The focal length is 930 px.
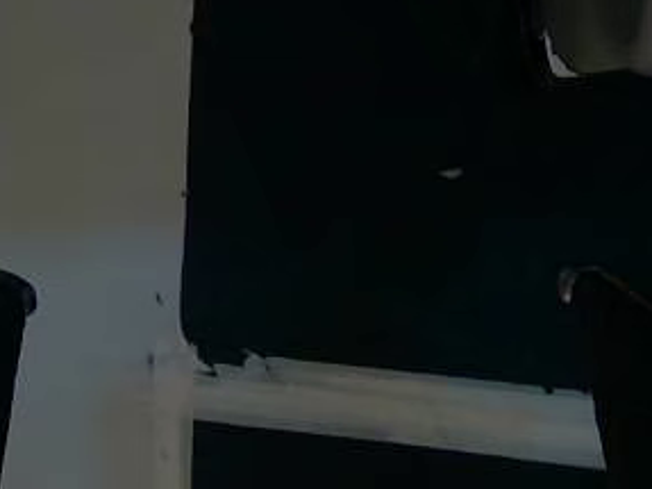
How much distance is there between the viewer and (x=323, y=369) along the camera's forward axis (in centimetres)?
60.9

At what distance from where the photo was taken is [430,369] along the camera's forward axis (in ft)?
1.970

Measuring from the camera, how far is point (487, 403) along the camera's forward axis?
60.8 cm

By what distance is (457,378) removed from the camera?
1.971 ft

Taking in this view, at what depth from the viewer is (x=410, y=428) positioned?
0.623 metres

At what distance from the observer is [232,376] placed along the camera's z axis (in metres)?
0.622

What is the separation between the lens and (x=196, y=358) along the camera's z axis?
0.624 meters

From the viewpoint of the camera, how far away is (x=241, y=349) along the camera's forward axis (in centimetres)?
61.2

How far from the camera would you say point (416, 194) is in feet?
1.779
